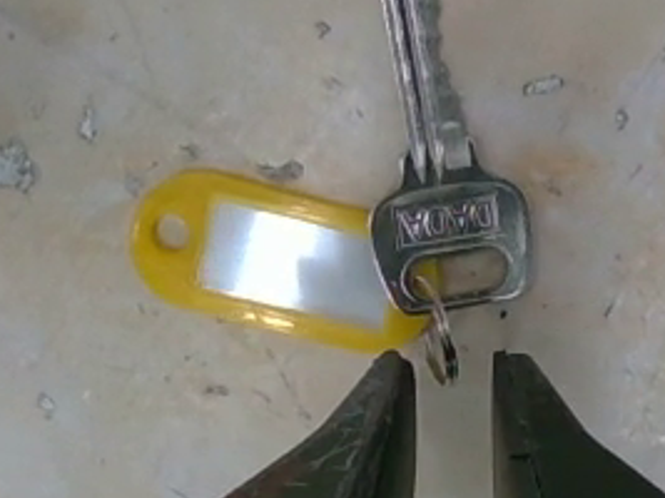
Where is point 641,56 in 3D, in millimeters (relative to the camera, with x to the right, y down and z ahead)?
(47, -30, 144)

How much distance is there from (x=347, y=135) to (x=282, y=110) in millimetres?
11

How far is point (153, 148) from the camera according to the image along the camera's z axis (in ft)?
0.519

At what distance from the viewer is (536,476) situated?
0.301 ft

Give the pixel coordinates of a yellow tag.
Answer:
(272,265)

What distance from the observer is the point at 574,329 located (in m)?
0.153

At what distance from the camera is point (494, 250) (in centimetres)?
15.2

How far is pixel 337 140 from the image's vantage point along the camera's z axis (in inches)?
6.04

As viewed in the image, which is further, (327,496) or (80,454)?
(80,454)

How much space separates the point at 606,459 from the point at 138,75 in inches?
3.79

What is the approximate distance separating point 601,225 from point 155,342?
0.074 m

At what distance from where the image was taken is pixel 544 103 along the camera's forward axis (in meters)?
0.148

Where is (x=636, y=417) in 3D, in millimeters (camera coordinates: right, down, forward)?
(49, 27, 154)

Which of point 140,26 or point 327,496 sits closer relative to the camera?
point 327,496

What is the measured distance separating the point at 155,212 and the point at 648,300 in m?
0.079

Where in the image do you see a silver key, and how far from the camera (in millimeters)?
[442,170], 151 millimeters

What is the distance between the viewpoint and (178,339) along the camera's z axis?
0.163 meters

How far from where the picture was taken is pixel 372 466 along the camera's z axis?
9.8 cm
